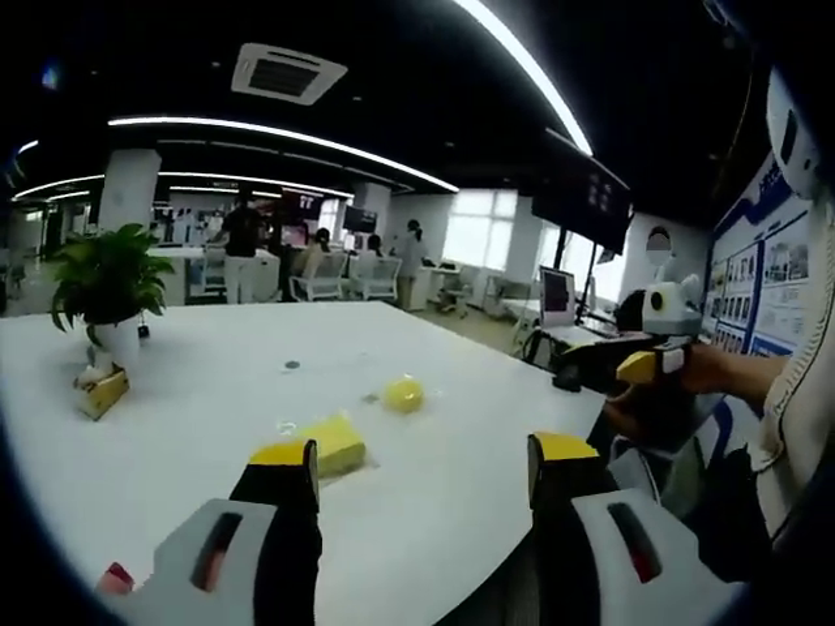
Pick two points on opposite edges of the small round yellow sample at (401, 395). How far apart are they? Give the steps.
True size ≈ 8.0 cm
Opposite edges: (384, 395), (423, 395)
Size in pixels = 423 - 384 = 39 px
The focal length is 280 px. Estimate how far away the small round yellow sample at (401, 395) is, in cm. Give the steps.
Depth = focal length · true size / size in pixels = 280 · 8.0 / 39 = 57.4 cm
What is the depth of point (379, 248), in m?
3.433
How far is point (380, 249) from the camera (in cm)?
345.6
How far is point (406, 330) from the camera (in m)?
1.074
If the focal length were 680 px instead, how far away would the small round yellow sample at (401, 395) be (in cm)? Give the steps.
Depth = focal length · true size / size in pixels = 680 · 8.0 / 39 = 139.5 cm
